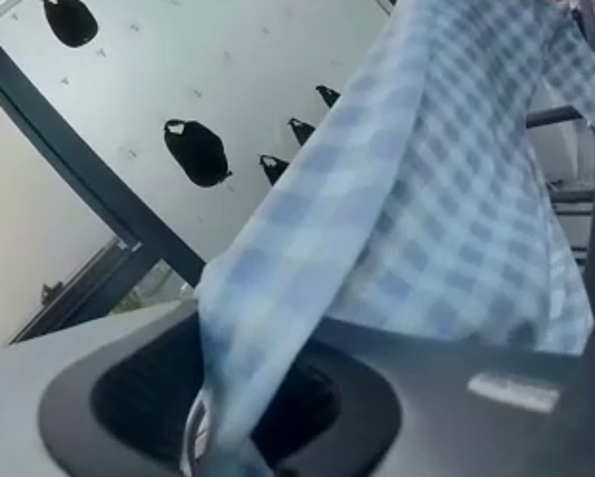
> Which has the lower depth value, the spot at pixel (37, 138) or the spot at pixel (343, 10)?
That's the spot at pixel (37, 138).
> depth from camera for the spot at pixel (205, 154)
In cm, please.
Estimated at 84.9 centimeters.
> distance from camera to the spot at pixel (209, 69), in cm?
Close to 82.5 centimeters.
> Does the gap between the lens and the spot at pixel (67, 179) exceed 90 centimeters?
No.
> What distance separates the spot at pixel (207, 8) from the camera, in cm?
Depth: 79.4 centimeters.
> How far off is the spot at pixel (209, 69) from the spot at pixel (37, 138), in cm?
They're about 60.0 centimeters apart.
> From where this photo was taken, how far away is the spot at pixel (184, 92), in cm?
Approximately 79.0 centimeters.
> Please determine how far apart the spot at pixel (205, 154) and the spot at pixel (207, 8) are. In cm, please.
It's about 56.3 centimeters.
